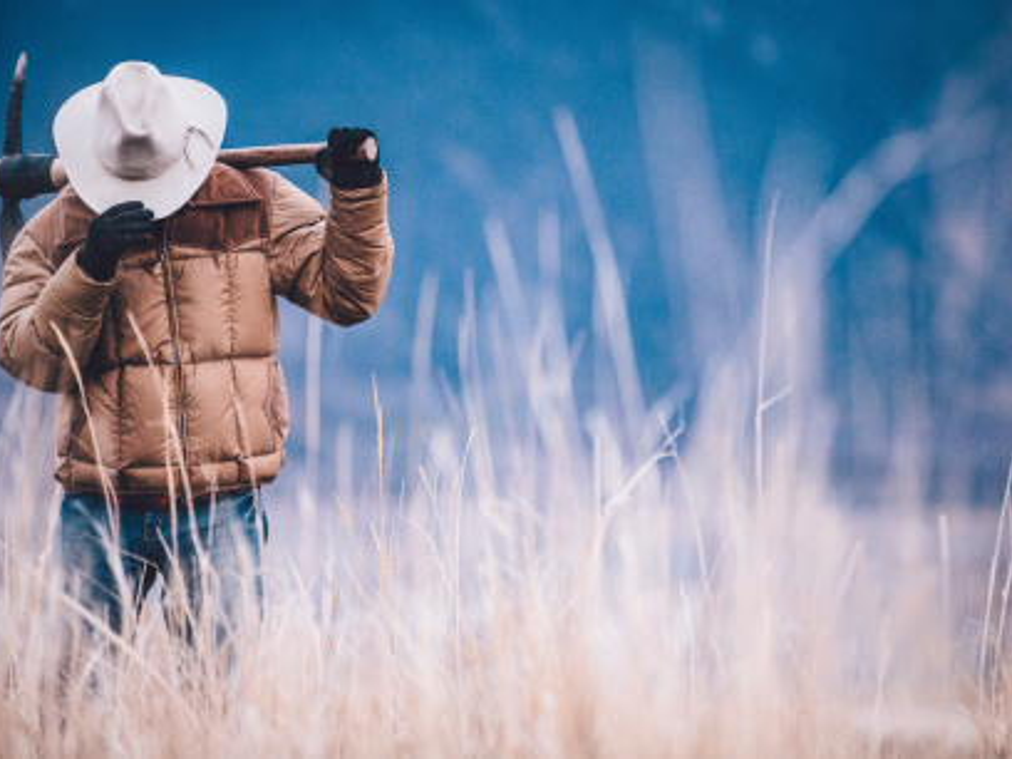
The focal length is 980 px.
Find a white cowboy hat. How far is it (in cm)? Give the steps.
Position in the image: (140, 137)
Endpoints: (60, 155), (226, 122)
Span in the image = √((226 − 60)² + (155 − 122)²) = 169 px
Real span ≈ 34.2 cm
Distance from the camera = focal length × real span / span in the image = 980 × 34.2 / 169 = 198.3 cm
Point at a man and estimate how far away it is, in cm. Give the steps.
Position in the image: (174, 331)
Endpoints: (120, 628), (199, 83)
Span in the image = √((199 − 120)² + (628 − 83)²) = 551 px
Real span ≈ 112.5 cm
Distance from the camera = focal length × real span / span in the image = 980 × 112.5 / 551 = 200.1 cm
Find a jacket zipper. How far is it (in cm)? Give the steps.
Position in the image: (174, 338)
Endpoints: (164, 221), (187, 494)
Span in the image = √((187 − 164)² + (494 − 221)²) = 274 px
Real span ≈ 55.4 cm
Distance from the camera = focal length × real span / span in the image = 980 × 55.4 / 274 = 198.1 cm
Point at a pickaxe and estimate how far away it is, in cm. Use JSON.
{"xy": [53, 177], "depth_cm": 209.3}
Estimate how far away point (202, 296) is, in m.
2.00
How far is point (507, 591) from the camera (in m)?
1.82
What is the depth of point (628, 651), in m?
1.71
